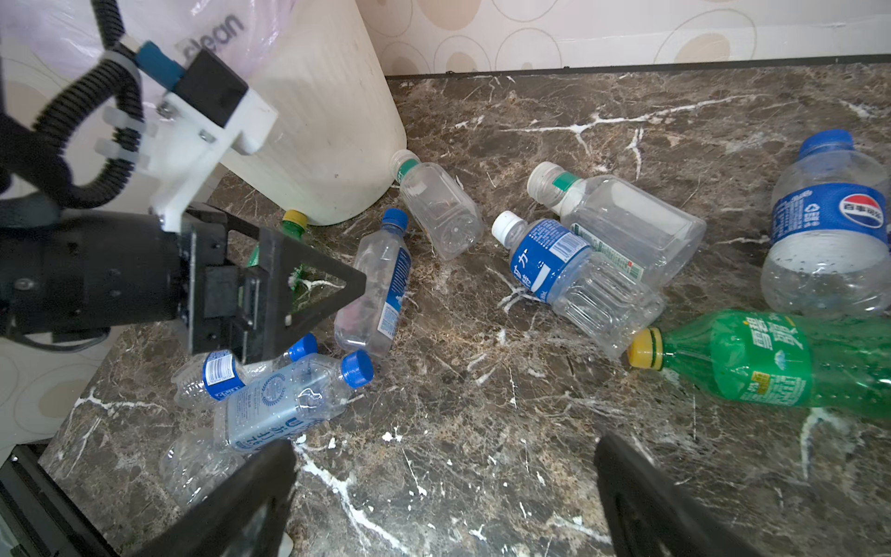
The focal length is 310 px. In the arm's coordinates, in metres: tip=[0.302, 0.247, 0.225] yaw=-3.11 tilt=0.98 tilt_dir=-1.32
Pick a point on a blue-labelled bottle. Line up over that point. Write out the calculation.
Blue-labelled bottle: at (567, 273)
Spot straight below the gripper: (515, 449)
Error right in the image ≈ 0.064 m
Error up in the image ≈ 0.123 m
Image right, in the arm's axes = (cos(yaw), sin(yaw)) = (cos(-3.11), sin(-3.11)) = (-1.000, -0.032)
Image up, in the arm's axes = (-sin(yaw), cos(yaw)) = (0.032, -1.000)
Move = error right × image right + error up × image up = 0.064 × (-1.000, -0.032) + 0.123 × (0.032, -1.000) = (-0.060, -0.125) m
Goal = tip + move = (0.302, 0.247) + (-0.060, -0.125) = (0.242, 0.122) m
Length of the move = √((-0.060)² + (-0.125)²) = 0.139 m
Already lined up (within 0.02 m)? 0.139 ≥ 0.02, so no
